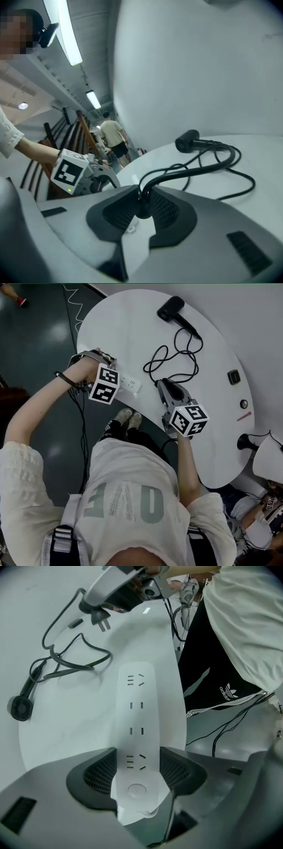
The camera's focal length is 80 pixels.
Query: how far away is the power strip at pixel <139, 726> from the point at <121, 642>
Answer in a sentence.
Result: It's about 19.5cm.
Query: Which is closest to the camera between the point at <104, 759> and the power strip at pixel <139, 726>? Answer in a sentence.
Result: The point at <104, 759> is closest.
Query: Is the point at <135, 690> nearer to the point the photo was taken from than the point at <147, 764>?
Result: nope
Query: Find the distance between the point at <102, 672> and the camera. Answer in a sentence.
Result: It's about 15.0cm away.
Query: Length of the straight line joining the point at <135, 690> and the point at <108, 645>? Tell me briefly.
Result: Close to 16.1cm.
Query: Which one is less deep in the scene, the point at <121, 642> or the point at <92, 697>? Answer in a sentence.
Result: I'd say the point at <92, 697>.
